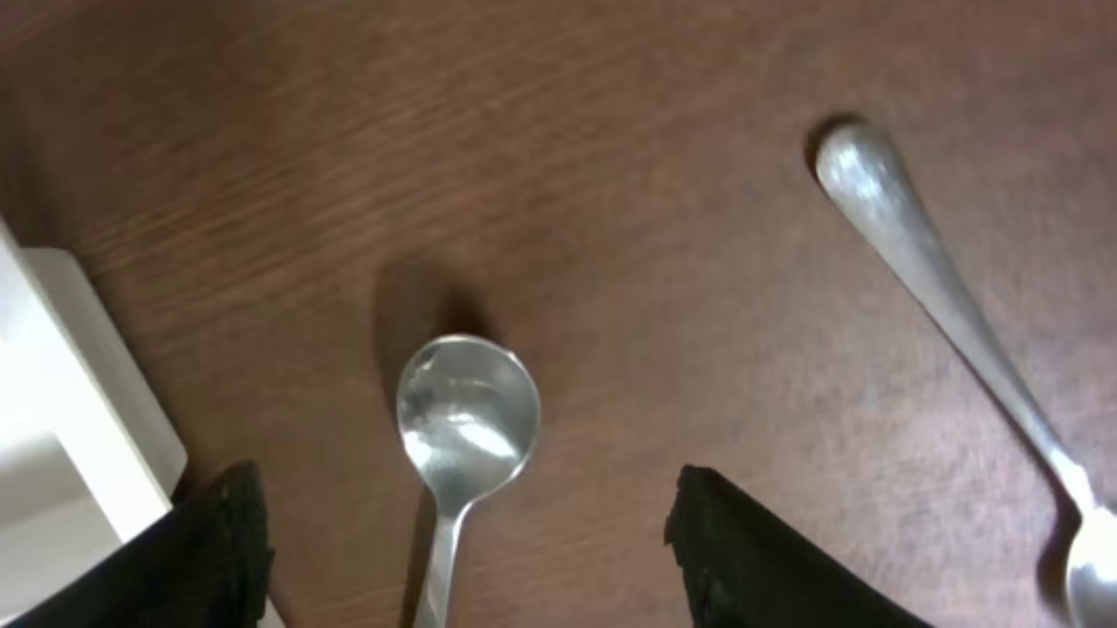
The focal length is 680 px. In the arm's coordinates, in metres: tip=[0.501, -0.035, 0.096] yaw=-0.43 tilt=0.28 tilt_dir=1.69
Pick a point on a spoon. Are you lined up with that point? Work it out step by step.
Spoon: at (861, 170)
Going straight down, the gripper lands at: (522, 302)
Error right in the picture ≈ 0.087 m
Error up in the picture ≈ 0.040 m
Picture right, in the arm's axes = (cos(yaw), sin(yaw)) = (cos(-0.43), sin(-0.43)) = (0.909, -0.417)
Picture up, in the arm's axes = (-sin(yaw), cos(yaw)) = (0.417, 0.909)
Move = error right · picture right + error up · picture up = 0.087 · (0.909, -0.417) + 0.040 · (0.417, 0.909) = (0.096, 0.000) m
Goal = tip + move = (0.501, -0.035) + (0.096, 0.000) = (0.597, -0.035) m
Length of the move = √(0.096² + 0.000²) = 0.096 m
Lined up (within 0.02 m)? 0.096 ≥ 0.02, so no
